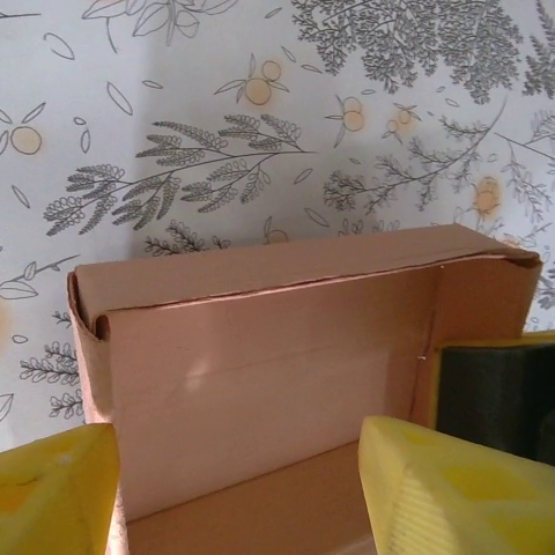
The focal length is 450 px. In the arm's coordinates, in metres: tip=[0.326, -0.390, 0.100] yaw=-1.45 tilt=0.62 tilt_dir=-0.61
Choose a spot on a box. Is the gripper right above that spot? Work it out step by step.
Box: pixel (238, 364)
Where the gripper would land: (157, 382)
Offset right in the image: about 0.030 m
Offset up in the image: about 0.004 m
Image right, in the arm's axes = (cos(yaw), sin(yaw)) = (cos(-1.45), sin(-1.45)) = (0.121, -0.993)
Image up, in the arm's axes = (-sin(yaw), cos(yaw)) = (0.993, 0.121)
Move = offset right * image right + offset up * image up = 0.030 * (0.121, -0.993) + 0.004 * (0.993, 0.121) = (0.008, -0.029) m
New position = tip + move = (0.326, -0.390) + (0.008, -0.029) = (0.334, -0.419) m
Length of the move = sqrt(0.008^2 + (-0.029)^2) = 0.030 m
Lined up (within 0.02 m)? 0.030 >= 0.02, so no
